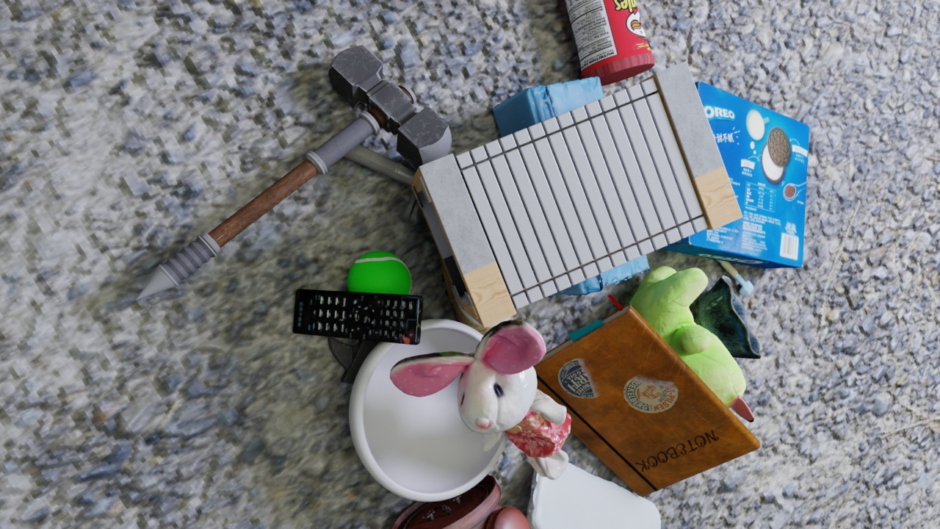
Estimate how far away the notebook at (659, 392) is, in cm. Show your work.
Endpoints: (573, 333), (705, 471)
Actual size ~ 21.6 cm
Size in the image = sqrt((705 - 573)**2 + (471 - 333)**2) = 191 px
Focal length ~ 670 px
Distance from the camera = focal length * actual size / size in the image = 670 * 21.6 / 191 = 75.8 cm
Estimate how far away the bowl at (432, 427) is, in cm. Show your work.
Endpoints: (430, 319), (430, 501)
Actual size ~ 18.6 cm
Size in the image = 501 - 319 = 182 px
Distance from the camera = focal length * actual size / size in the image = 670 * 18.6 / 182 = 68.5 cm
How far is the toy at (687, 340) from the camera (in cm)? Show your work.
Endpoints: (635, 293), (754, 419)
Actual size ~ 20.4 cm
Size in the image = sqrt((754 - 635)**2 + (419 - 293)**2) = 173 px
Distance from the camera = focal length * actual size / size in the image = 670 * 20.4 / 173 = 79.0 cm
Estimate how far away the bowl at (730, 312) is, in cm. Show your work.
Endpoints: (720, 278), (759, 358)
Actual size ~ 11.3 cm
Size in the image = sqrt((759 - 720)**2 + (358 - 278)**2) = 89 px
Distance from the camera = focal length * actual size / size in the image = 670 * 11.3 / 89 = 85.1 cm
